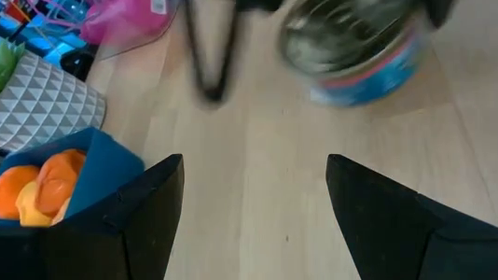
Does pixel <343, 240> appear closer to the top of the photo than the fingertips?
No.
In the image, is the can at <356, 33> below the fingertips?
No.
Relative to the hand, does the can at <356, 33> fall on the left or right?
Looks like right.
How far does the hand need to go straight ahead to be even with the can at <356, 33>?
About 8.7 centimeters along the axis.
